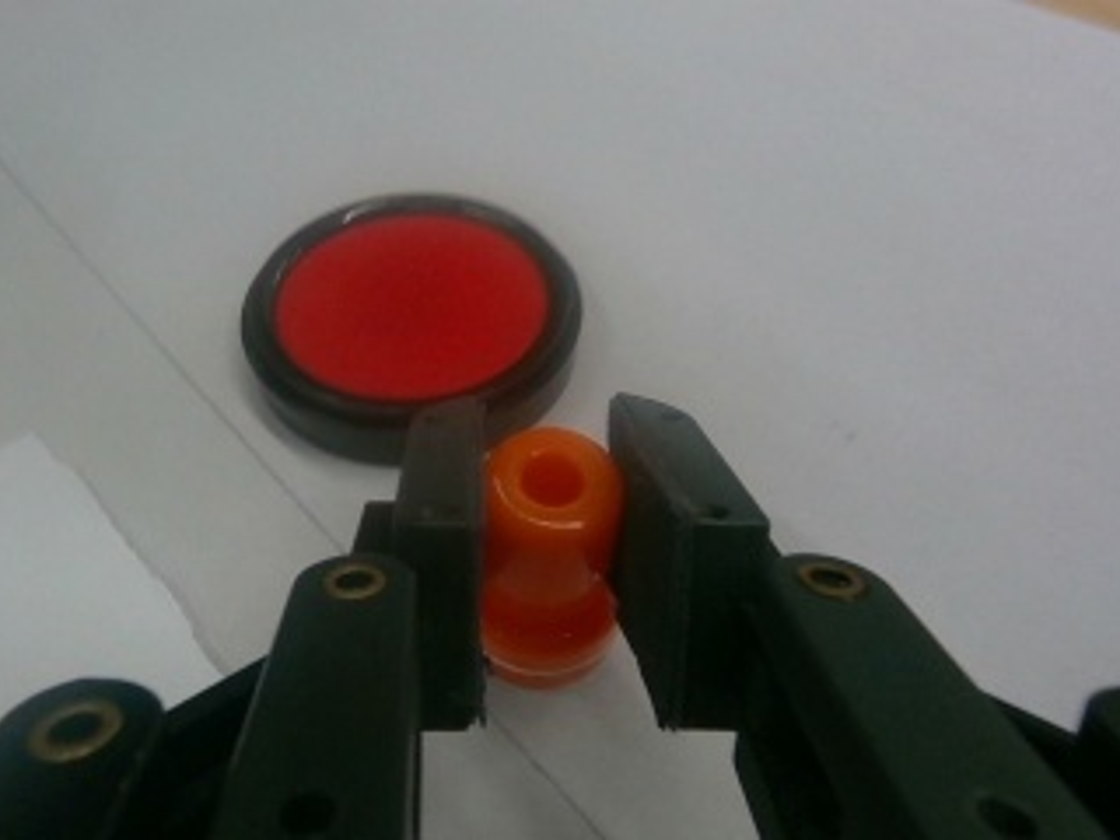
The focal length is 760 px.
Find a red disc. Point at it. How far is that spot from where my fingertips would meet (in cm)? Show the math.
Where the fingertips would meet: pixel (538, 463), depth ≈ 11.2 cm
Red disc: pixel (411, 309), depth ≈ 15.3 cm
Forward = object depth - fingertip depth = 15.3 - 11.2 = 4.1 cm
Right of the fingertips ≈ -2.2 cm
Down from the fingertips ≈ -2.8 cm
Distance = √(forward² + right² + down²) = √(4.1² + (-2.2)² + (-2.8)²) = 5.4 cm
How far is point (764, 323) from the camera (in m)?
0.166
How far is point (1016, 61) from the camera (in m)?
0.239
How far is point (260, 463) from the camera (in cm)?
14.6
